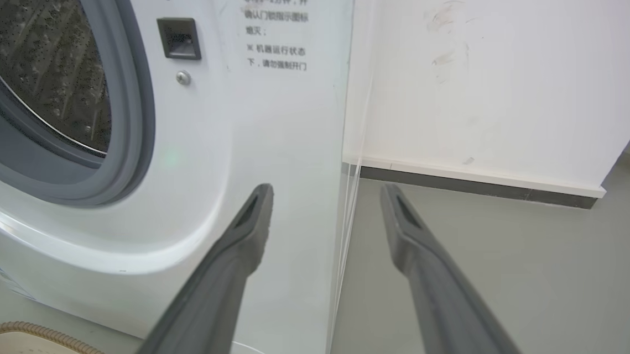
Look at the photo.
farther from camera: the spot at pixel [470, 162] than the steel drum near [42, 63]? Yes.
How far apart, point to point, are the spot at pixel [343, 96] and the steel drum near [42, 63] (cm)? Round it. 62
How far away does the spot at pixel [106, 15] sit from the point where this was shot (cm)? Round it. 16
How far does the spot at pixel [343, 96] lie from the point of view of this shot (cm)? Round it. 13
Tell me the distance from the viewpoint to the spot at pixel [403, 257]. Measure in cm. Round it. 8
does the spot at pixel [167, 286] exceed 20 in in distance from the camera No.
